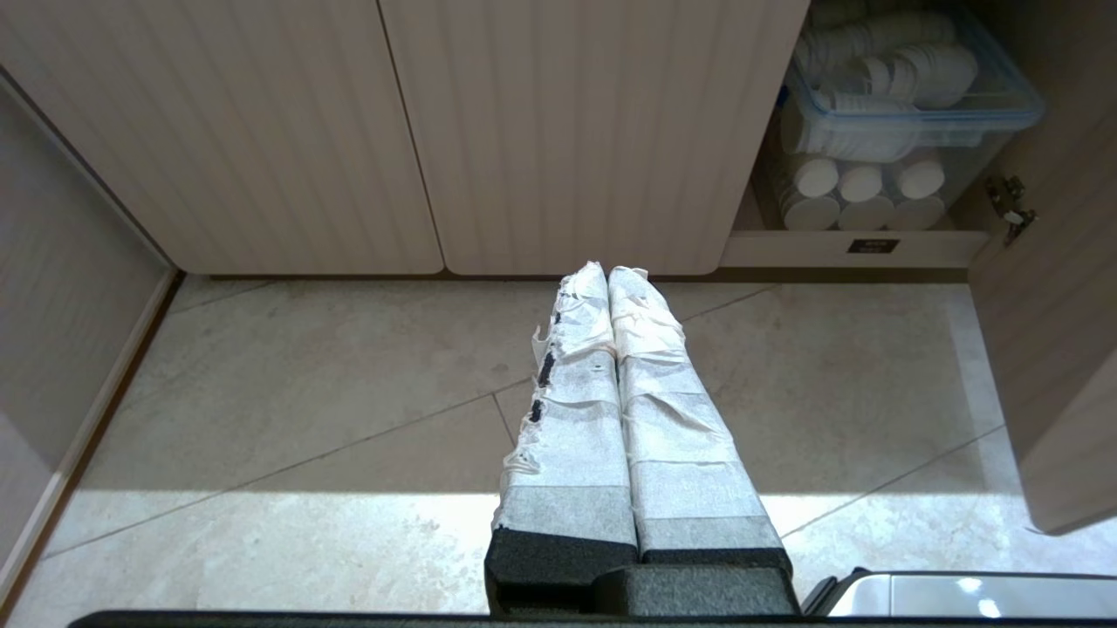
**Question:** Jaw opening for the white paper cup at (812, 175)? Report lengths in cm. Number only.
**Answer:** 6.7

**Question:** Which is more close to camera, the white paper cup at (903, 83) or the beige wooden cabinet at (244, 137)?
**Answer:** beige wooden cabinet

